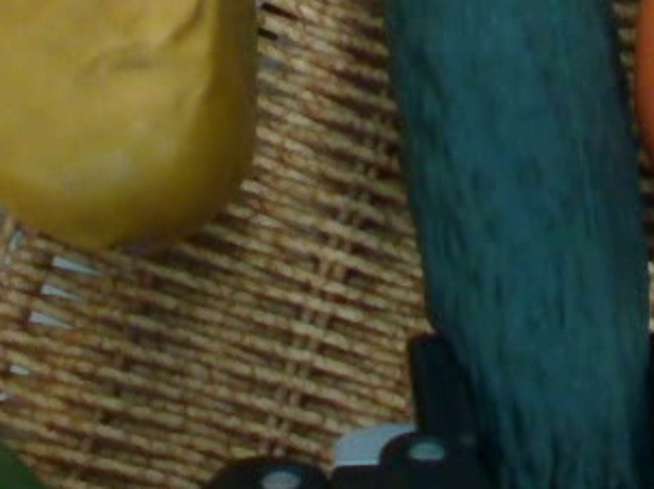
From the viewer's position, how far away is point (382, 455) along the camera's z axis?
5.84 inches

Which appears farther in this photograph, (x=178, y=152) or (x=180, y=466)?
(x=180, y=466)

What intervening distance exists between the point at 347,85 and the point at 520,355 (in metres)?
0.095

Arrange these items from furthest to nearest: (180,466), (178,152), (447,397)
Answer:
(180,466), (178,152), (447,397)

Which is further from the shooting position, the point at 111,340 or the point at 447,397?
the point at 111,340

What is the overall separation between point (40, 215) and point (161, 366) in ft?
0.153

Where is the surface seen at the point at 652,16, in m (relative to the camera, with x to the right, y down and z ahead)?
(0.049, -0.034, 0.196)

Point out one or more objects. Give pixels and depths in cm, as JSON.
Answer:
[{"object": "cucumber", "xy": [503, 65], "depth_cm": 18.3}, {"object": "yellow-brown potato", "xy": [105, 1], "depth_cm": 20.5}]

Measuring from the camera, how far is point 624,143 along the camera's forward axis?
0.187m

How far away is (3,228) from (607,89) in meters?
0.122

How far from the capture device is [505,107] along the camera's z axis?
0.181 metres

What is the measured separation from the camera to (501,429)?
174 mm

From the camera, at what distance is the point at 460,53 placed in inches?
7.27

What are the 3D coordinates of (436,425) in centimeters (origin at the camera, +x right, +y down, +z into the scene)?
(1.3, 2.2, 15.8)

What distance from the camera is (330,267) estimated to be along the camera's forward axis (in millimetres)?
246

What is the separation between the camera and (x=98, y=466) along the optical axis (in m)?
0.239

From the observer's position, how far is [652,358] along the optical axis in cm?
18.1

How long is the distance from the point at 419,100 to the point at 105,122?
50 mm
